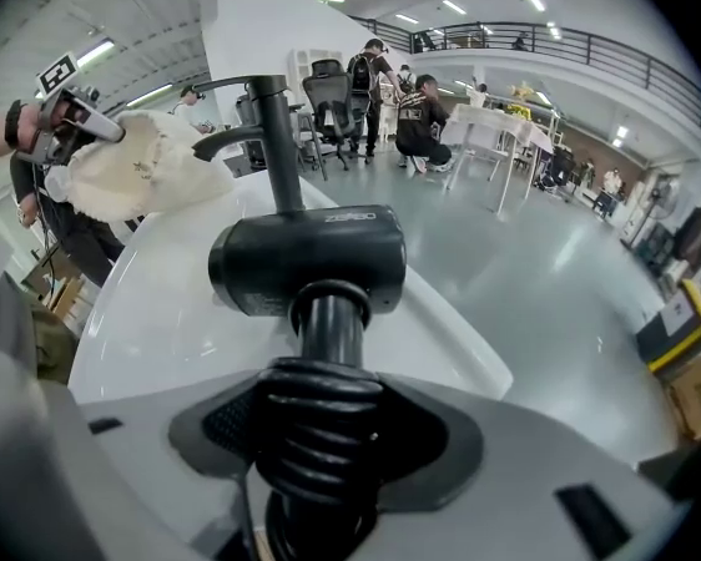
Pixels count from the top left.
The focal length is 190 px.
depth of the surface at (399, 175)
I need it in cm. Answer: 184.8 centimetres.
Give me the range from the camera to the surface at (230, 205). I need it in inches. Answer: 12.2 inches.
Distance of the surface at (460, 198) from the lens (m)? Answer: 1.463 metres.
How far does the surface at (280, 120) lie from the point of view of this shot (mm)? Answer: 163 millimetres.
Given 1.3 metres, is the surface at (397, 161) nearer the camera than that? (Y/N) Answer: N.
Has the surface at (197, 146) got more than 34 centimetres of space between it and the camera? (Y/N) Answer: N.
